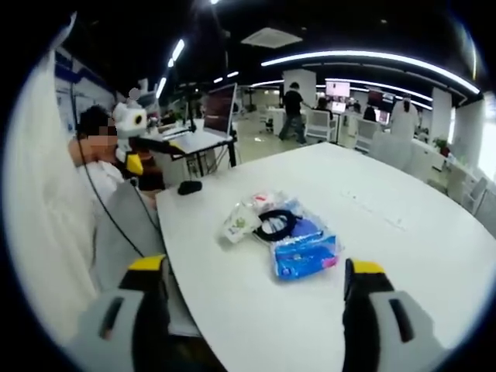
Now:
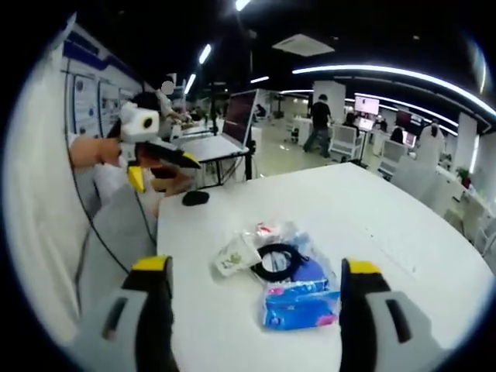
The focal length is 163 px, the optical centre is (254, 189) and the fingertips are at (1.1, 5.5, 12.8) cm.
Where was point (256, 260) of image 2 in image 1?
[257, 223]
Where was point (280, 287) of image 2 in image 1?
[283, 243]
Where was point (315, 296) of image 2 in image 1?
[315, 243]
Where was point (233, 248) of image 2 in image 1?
[237, 214]
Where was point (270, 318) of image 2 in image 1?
[282, 270]
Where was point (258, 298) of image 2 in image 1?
[265, 256]
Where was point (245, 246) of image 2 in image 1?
[247, 210]
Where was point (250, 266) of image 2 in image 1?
[253, 230]
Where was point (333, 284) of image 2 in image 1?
[327, 233]
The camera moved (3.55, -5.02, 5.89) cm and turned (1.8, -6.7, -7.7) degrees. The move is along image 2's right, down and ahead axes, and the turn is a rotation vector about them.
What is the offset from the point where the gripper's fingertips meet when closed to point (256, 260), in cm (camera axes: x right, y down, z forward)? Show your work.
In image 1: (257, 223)
Lens distortion: too large to triangulate
Depth by eye ≈ 30.0 cm
Right of the camera ≈ 0.3 cm
Down from the camera ≈ 14.0 cm
From the fingertips = (right, down, depth) − fingertips = (0.3, 14.0, 30.0) − (1.1, 5.5, 12.8) = (-0.8, 8.5, 17.2) cm
If I closed now, would that point be between the fingertips? no
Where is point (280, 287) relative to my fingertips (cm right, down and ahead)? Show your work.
In image 1: (283, 243)
Lens distortion: too large to triangulate
Depth by eye ≈ 28.1 cm
Right of the camera ≈ 5.1 cm
Down from the camera ≈ 19.6 cm
From the fingertips = (right, down, depth) − fingertips = (5.1, 19.6, 28.1) − (1.1, 5.5, 12.8) = (4.0, 14.1, 15.3) cm
If I closed now, would that point be between the fingertips? no
